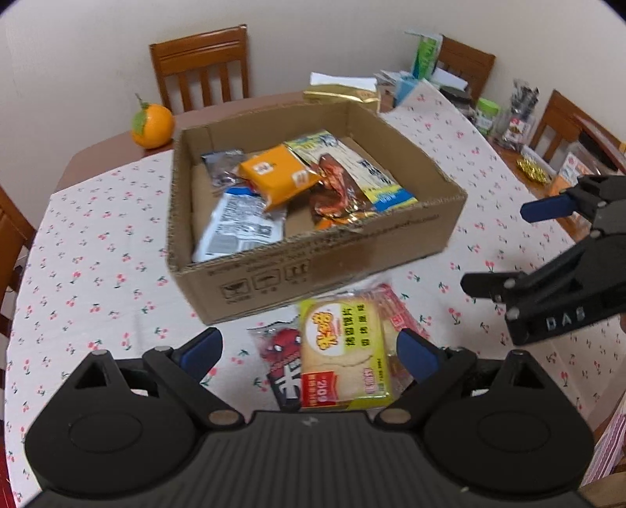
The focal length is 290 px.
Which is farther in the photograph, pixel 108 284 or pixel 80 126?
pixel 80 126

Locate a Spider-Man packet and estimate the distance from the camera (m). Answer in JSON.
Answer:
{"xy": [284, 356], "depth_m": 0.203}

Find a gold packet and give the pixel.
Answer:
(344,96)

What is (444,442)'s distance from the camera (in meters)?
0.047

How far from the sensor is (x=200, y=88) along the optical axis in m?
0.964

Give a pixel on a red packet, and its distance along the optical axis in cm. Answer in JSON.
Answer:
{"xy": [399, 313], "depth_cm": 21.1}

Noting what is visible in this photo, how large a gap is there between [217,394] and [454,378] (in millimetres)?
181

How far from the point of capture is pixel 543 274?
0.351 ft

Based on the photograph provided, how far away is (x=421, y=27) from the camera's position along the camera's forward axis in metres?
1.034

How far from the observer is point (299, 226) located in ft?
0.937

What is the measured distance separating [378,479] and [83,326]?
30.1 cm

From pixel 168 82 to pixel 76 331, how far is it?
1.069 m

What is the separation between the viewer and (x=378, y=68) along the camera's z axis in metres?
1.193

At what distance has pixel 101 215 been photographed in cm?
32.2

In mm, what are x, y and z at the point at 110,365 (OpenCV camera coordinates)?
(-65, 33, 74)

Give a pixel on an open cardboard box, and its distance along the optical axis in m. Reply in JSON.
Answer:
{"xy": [313, 270], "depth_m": 0.224}

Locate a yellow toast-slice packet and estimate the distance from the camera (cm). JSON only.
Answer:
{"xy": [344, 352], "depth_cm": 18.1}

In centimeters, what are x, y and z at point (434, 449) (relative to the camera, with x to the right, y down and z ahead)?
(2.5, 3.8, 4.6)

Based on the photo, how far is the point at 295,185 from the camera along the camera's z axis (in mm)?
269

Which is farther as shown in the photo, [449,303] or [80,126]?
[80,126]

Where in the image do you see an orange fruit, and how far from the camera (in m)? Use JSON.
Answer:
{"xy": [153, 123], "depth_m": 0.387}

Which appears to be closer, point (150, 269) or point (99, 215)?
point (150, 269)

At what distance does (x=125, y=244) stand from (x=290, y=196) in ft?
0.657
